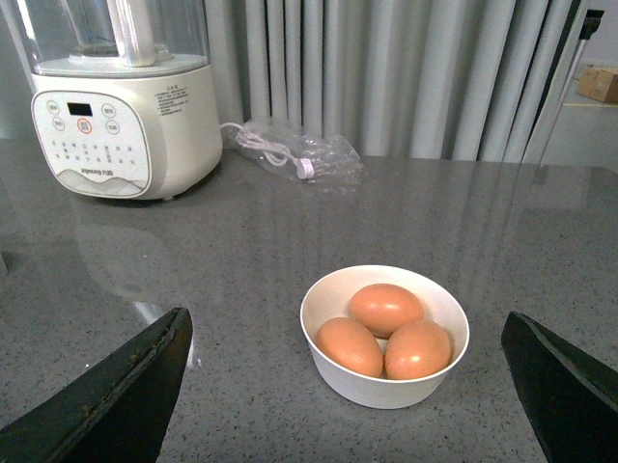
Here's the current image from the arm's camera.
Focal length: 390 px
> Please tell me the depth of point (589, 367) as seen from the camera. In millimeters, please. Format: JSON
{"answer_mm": 77}
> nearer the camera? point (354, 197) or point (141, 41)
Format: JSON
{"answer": "point (141, 41)"}
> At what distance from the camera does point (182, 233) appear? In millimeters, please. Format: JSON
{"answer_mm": 453}
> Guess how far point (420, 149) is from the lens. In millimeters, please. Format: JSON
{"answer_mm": 699}
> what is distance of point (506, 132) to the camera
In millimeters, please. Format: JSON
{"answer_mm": 654}
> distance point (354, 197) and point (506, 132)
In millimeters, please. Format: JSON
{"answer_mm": 318}
